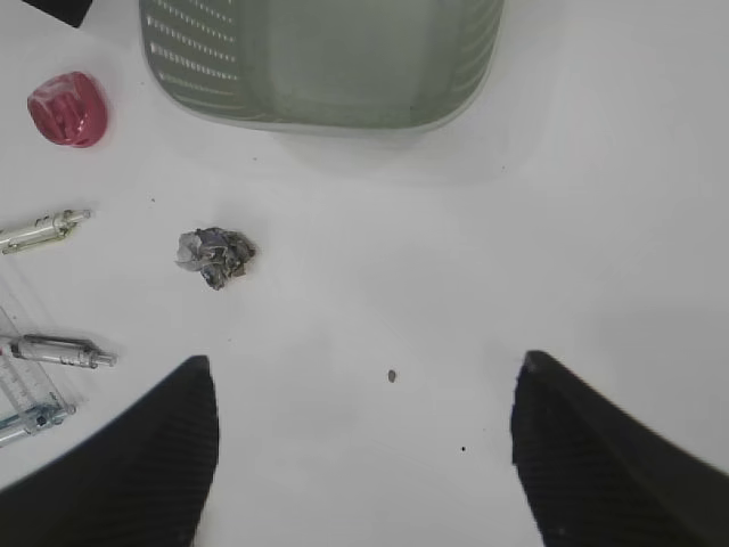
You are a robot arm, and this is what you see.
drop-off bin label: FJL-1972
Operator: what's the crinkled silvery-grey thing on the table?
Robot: A crumpled piece of foil-like material.
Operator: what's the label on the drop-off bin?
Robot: The drop-off bin label is FJL-1972.
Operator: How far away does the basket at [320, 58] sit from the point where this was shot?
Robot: Maybe 31.8 centimeters.
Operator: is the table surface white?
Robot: Yes, the surface is white.
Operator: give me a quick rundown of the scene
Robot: A white surface with a grey-green basket at the top and a small pinkish-red object to its left. Several clear pens and what looks like a transparent ruler lie along the left edge, with a crumpled grey wad nearby. Two dark gripper fingers come in from the bottom.
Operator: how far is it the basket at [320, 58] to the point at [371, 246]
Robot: The distance is about 11.0 centimeters.
